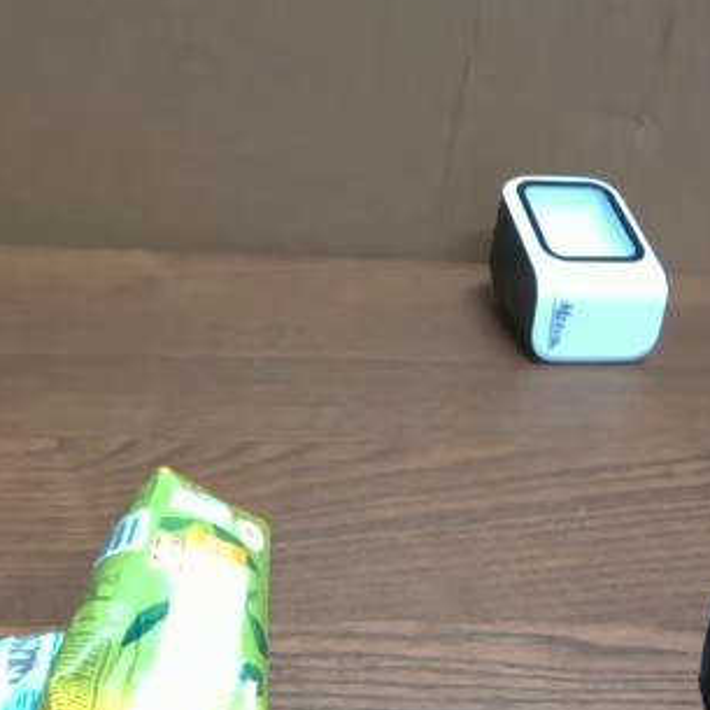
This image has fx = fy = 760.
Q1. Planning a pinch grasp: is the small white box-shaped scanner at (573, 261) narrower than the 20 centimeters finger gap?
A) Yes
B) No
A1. A

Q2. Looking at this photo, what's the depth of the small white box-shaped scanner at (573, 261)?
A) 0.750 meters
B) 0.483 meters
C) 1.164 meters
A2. B

